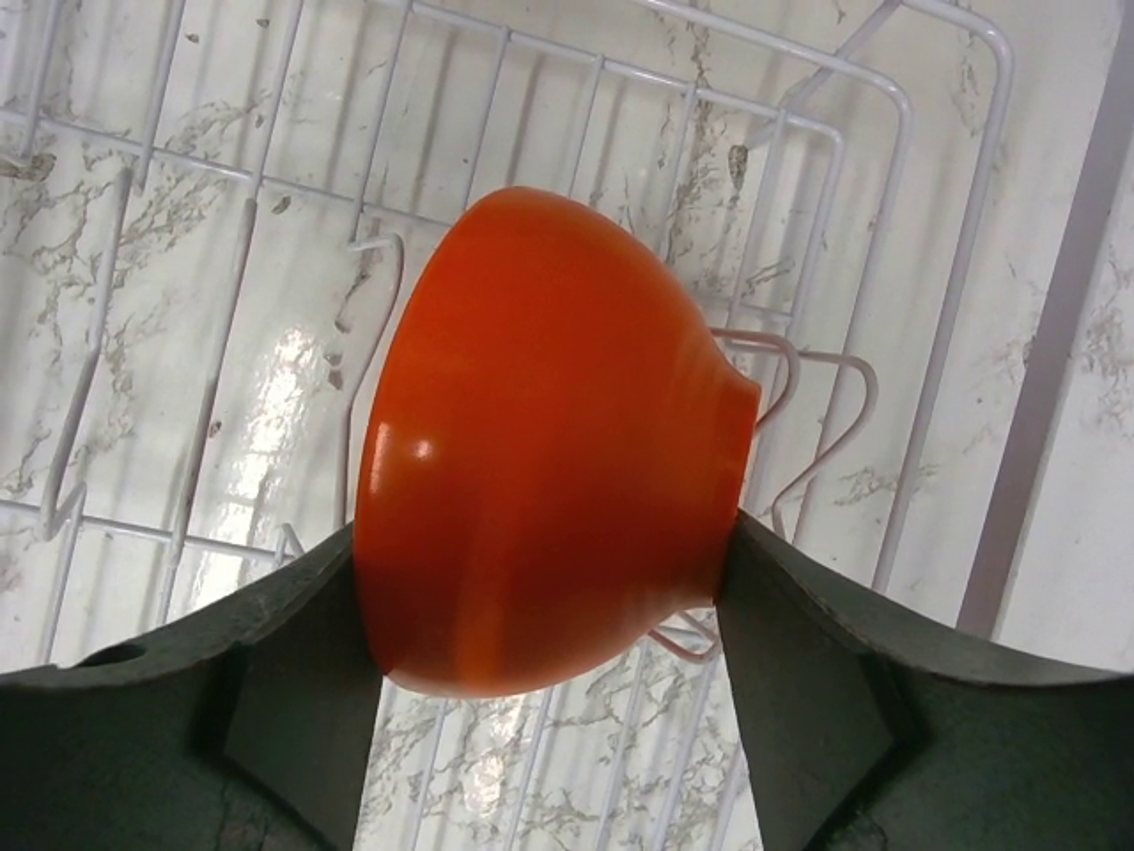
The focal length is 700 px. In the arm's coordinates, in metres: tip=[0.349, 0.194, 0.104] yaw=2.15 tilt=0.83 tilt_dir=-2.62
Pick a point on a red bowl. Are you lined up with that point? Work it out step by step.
Red bowl: pixel (534, 444)
Spot straight below the gripper: (554, 523)
Gap right in the image: about -0.005 m
Gap up in the image: about 0.020 m
Image right, in the arm's axes = (cos(yaw), sin(yaw)) = (cos(2.15), sin(2.15)) = (-0.547, 0.837)
Image up, in the arm's axes = (-sin(yaw), cos(yaw)) = (-0.837, -0.547)
Move = gap right * image right + gap up * image up = -0.005 * (-0.547, 0.837) + 0.020 * (-0.837, -0.547) = (-0.014, -0.015) m
Target = tip + move = (0.349, 0.194) + (-0.014, -0.015) = (0.335, 0.179) m
Distance to move = sqrt((-0.014)^2 + (-0.015)^2) = 0.021 m
Lined up (within 0.02 m)? 0.021 >= 0.02, so no
